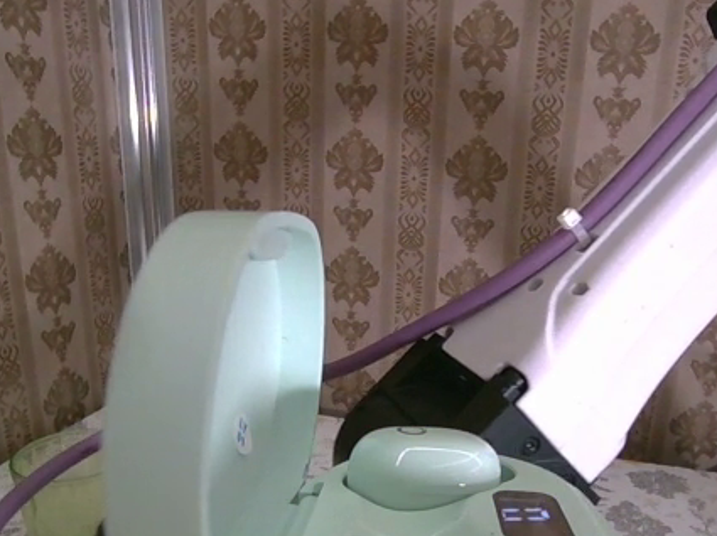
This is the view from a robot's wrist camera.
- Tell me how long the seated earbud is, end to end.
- 0.8 in.
